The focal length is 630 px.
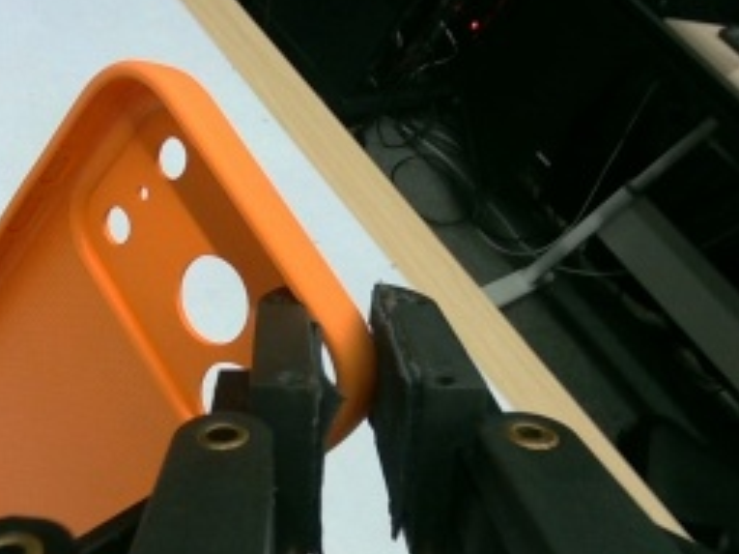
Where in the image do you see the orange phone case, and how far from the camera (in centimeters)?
(68, 346), 12.7 centimeters

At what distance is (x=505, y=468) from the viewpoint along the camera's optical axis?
6.6cm

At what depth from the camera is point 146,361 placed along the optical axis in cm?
11.4

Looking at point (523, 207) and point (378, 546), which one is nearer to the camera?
point (378, 546)

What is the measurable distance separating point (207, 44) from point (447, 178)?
5.103ft

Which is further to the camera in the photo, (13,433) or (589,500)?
(13,433)

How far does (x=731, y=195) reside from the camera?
1.527 meters

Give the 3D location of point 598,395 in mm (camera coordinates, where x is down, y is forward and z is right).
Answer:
(307, 1691, 580)

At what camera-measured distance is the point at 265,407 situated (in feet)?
0.239

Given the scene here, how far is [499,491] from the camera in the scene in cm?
6.6

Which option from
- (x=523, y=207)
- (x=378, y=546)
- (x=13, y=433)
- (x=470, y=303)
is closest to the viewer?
(x=13, y=433)

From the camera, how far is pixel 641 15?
977mm

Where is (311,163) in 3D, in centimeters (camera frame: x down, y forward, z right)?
(-8.6, 48.3, -4.6)

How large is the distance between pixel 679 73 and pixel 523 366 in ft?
2.288

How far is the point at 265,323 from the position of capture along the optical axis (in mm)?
87

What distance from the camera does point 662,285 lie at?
161.2 cm

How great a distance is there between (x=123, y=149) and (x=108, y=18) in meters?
0.388

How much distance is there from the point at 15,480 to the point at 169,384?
73 mm
